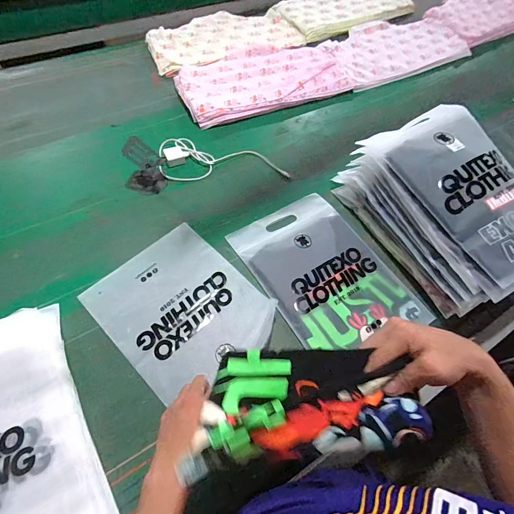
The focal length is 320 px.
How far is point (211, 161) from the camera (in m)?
0.746
